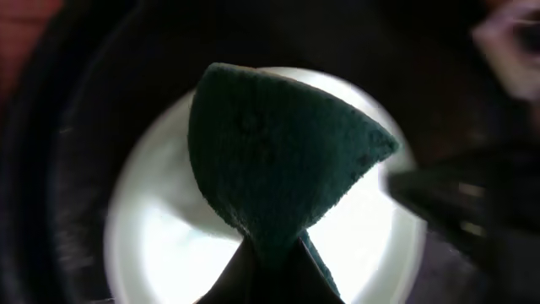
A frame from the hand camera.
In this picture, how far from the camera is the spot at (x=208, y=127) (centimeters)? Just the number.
8.9

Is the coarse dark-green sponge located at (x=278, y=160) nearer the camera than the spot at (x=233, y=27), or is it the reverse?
coarse dark-green sponge located at (x=278, y=160)

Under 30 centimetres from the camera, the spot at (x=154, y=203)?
yes

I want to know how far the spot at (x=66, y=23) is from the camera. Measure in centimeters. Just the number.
13.1

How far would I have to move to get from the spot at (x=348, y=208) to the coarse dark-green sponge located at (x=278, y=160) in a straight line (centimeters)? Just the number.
12.4

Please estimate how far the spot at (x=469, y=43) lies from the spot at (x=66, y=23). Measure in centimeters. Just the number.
27.0

